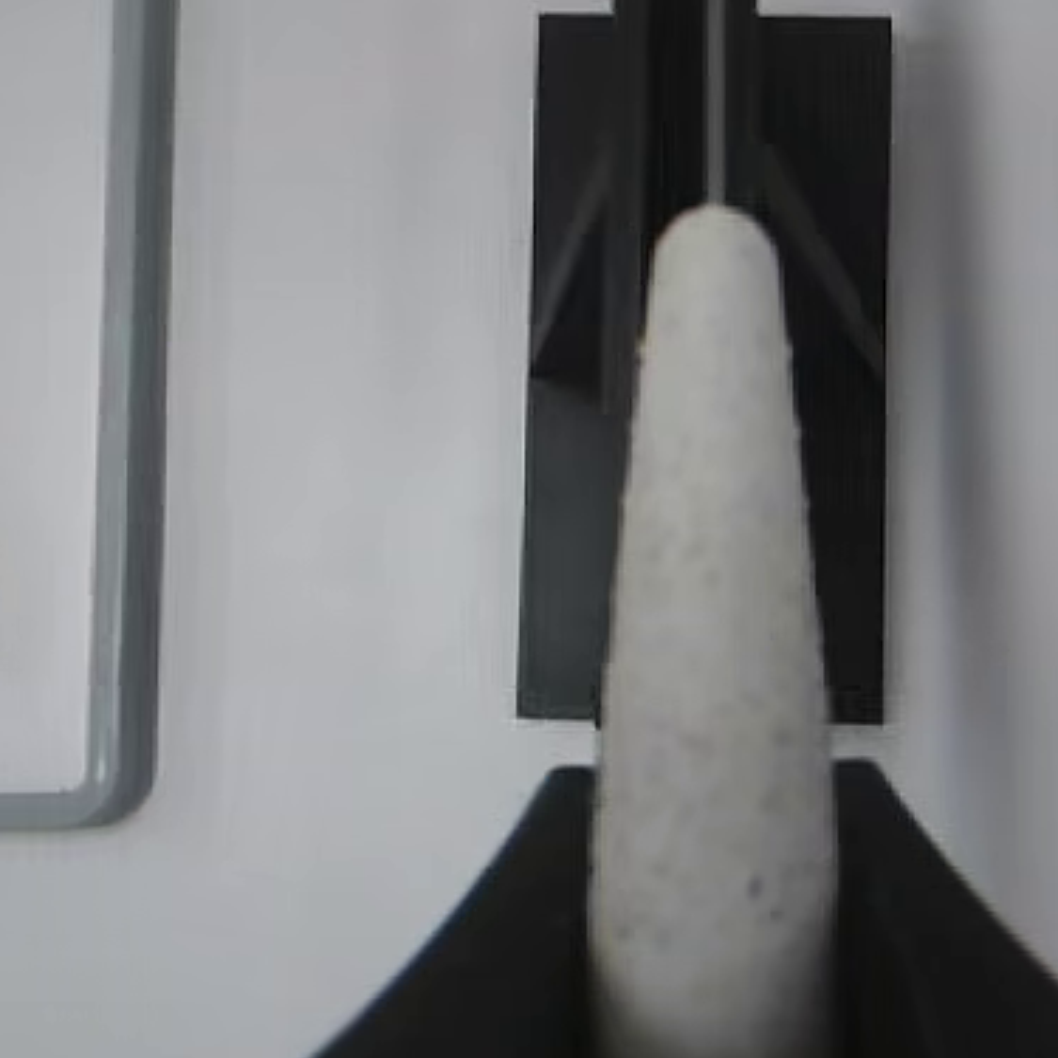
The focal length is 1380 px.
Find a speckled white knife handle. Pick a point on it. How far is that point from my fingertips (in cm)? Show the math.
Where the fingertips would meet: pixel (717, 879), depth ≈ 12.1 cm
Speckled white knife handle: pixel (715, 844), depth ≈ 9.8 cm
Forward = object depth - fingertip depth = 9.8 - 12.1 = -2.3 cm
Right of the fingertips ≈ 0.0 cm
Down from the fingertips ≈ -0.7 cm
Distance = sqrt(forward^2 + right^2 + down^2) = sqrt((-2.3)^2 + 0.0^2 + (-0.7)^2) = 2.4 cm
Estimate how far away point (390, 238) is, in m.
0.311
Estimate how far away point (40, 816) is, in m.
0.295
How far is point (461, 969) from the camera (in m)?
0.086
